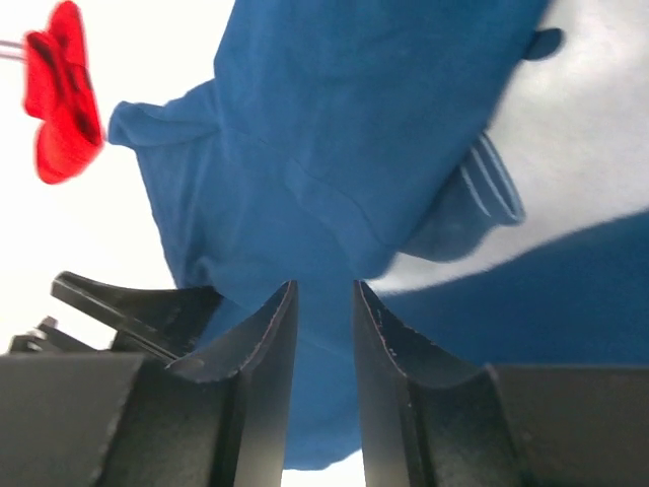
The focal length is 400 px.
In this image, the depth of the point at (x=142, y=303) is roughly 27 cm.
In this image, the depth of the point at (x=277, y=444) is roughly 9 cm.
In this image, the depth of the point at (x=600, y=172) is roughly 14 cm.
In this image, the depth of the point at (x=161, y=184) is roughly 40 cm.
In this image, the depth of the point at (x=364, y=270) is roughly 21 cm.
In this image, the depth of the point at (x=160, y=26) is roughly 35 cm.
